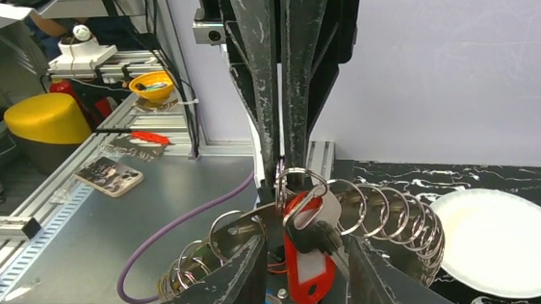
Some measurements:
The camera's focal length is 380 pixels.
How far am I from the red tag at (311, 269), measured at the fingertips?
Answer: 10mm
